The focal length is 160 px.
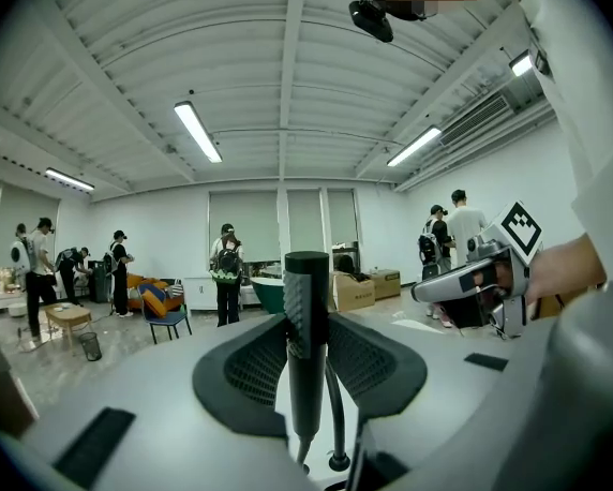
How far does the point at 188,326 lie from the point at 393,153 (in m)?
4.183

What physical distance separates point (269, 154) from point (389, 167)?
100.39 inches

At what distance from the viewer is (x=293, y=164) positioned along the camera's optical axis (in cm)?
293.2

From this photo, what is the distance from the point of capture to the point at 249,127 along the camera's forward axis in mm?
1785

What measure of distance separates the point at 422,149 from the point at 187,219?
4.836 metres

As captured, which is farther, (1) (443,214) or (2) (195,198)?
(2) (195,198)

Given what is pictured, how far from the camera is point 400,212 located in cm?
369.2

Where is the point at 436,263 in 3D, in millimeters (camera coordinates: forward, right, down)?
(1856, 1751, 257)

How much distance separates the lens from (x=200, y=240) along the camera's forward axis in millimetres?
2892

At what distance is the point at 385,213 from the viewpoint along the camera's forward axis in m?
3.625

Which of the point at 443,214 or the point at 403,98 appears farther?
the point at 443,214

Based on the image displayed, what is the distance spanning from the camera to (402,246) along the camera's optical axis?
3651 millimetres

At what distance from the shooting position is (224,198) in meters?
3.095

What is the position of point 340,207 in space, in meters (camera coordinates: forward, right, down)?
(3.519, 0.756, -0.847)

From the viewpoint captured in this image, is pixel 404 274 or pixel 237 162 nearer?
pixel 237 162

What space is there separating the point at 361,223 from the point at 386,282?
1375 mm

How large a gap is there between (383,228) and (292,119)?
9.763 feet

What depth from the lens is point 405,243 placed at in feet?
12.037

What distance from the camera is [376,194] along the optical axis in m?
3.621

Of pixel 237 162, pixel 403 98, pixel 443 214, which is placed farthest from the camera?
pixel 237 162

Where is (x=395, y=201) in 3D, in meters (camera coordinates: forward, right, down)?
(3.696, 2.252, -1.099)

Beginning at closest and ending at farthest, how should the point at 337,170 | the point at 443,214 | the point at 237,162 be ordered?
the point at 443,214
the point at 237,162
the point at 337,170

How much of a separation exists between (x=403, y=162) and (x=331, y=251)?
96.46 inches
